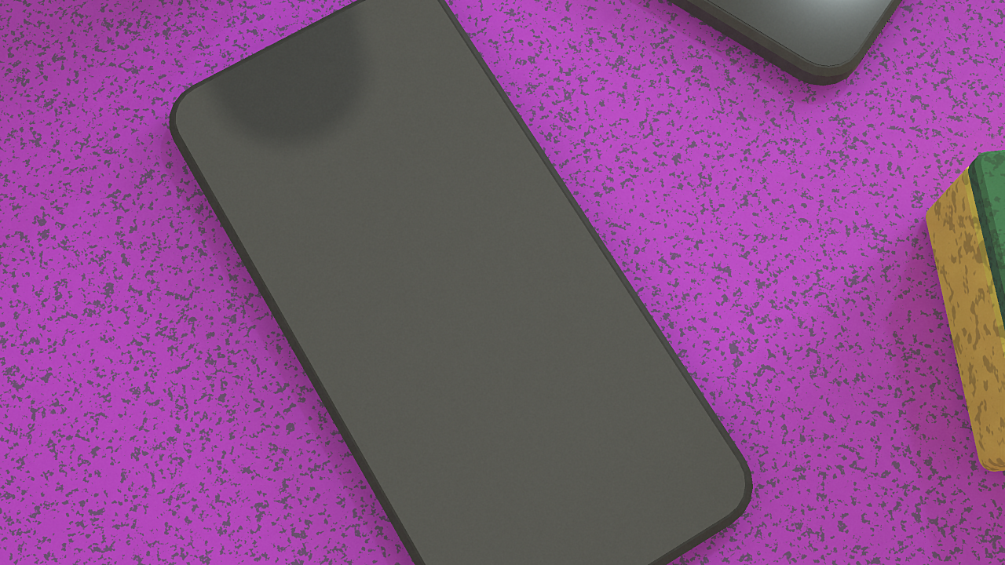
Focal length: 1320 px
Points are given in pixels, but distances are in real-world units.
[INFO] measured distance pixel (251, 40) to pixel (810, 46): 136 millimetres
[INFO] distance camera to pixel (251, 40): 324 millimetres
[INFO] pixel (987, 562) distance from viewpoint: 289 millimetres
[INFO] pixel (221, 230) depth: 310 millimetres
